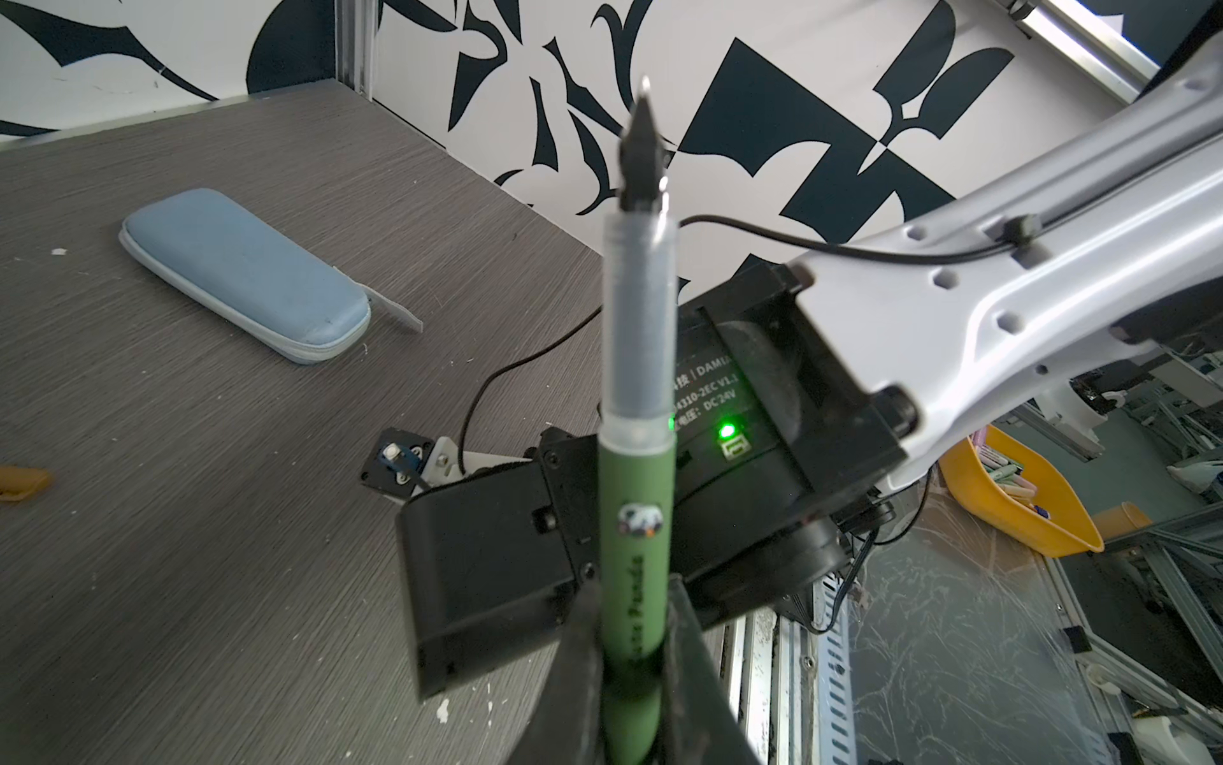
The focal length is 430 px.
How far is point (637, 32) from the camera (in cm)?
52.2
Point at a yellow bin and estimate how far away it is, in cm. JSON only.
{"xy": [1059, 535], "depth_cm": 63.2}
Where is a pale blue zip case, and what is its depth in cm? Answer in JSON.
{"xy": [197, 237], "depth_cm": 32.9}
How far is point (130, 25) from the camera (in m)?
0.405
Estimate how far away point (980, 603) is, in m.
0.548
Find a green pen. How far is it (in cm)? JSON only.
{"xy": [630, 567], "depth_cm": 6.1}
